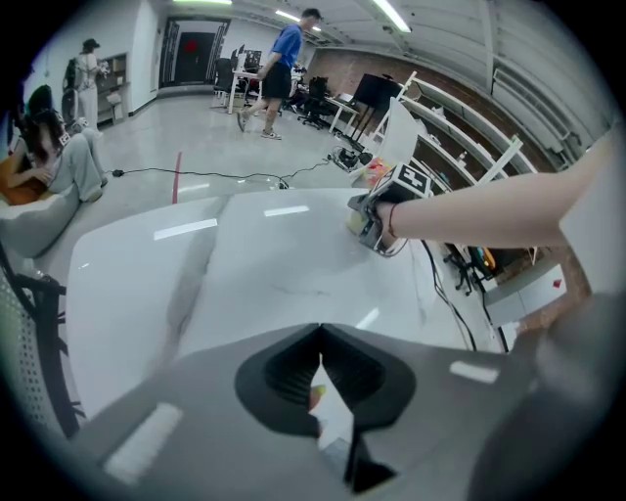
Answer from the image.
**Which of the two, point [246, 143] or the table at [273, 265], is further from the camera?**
point [246, 143]

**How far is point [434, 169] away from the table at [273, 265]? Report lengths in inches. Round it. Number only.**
127

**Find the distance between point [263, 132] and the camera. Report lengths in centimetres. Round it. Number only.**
165

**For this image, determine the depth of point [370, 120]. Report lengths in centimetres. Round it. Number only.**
262

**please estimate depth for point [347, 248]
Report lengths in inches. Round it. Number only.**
14

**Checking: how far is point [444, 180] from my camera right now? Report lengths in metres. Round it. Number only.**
1.77

